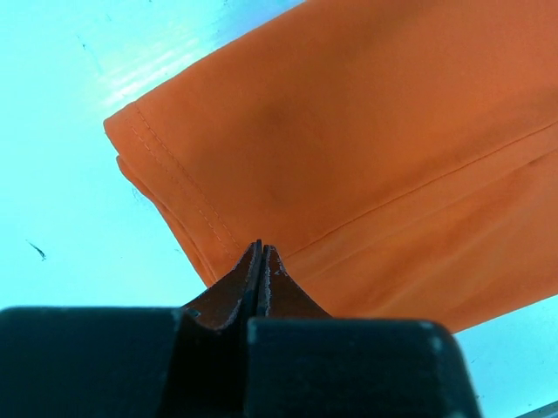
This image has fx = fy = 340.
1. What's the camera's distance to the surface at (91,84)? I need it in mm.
150mm.
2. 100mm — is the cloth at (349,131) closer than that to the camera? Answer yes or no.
No.
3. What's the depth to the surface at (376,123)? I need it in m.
0.165m.
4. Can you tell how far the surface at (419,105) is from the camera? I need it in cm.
16.5cm.
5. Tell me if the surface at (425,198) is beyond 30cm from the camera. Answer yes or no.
No.
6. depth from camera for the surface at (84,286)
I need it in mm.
191mm.
